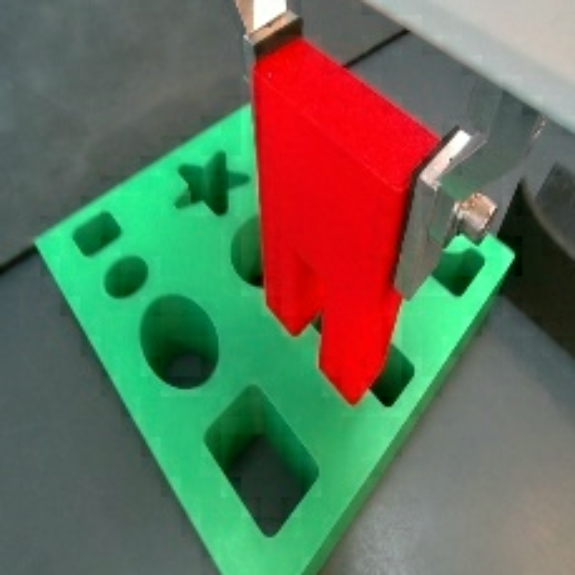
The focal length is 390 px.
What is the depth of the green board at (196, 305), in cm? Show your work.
Actual size ≈ 24.2 cm
Edges: (69, 221), (400, 439)
Size in pixels = √((400 − 69)² + (439 − 221)²) = 396 px
Depth = focal length × actual size ÷ size in pixels = 390 × 24.2 ÷ 396 = 23.8 cm
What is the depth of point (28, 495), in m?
0.228
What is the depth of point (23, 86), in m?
0.308
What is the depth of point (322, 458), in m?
0.197
